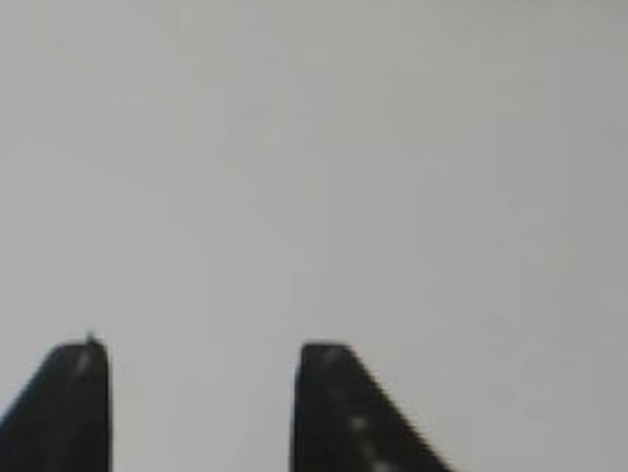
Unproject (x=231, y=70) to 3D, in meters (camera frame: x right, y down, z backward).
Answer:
(-0.032, -0.064, -0.431)

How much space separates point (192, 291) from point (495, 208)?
0.113m

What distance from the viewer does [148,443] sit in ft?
1.120

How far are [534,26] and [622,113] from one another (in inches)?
2.04

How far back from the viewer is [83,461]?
0.097 meters

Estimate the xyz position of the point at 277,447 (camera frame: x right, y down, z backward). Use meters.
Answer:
(-0.011, 0.063, -0.347)

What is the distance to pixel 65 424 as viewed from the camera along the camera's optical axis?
9.8 centimetres

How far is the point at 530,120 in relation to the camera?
1.422 ft

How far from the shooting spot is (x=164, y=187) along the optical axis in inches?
15.55

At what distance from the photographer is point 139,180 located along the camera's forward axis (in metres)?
0.396

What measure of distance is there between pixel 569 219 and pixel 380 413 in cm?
31.6

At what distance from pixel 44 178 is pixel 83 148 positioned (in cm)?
1.9

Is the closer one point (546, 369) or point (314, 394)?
point (314, 394)

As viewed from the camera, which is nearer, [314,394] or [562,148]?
[314,394]

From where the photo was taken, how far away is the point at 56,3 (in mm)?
441

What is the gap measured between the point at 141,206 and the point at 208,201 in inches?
0.93

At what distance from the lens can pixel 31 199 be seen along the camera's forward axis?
1.265ft

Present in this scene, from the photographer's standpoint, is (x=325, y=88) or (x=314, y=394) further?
(x=325, y=88)

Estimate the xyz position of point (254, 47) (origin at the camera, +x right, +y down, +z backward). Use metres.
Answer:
(-0.023, -0.074, -0.439)

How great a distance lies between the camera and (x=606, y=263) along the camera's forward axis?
1.312ft

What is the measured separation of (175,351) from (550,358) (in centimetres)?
11.9
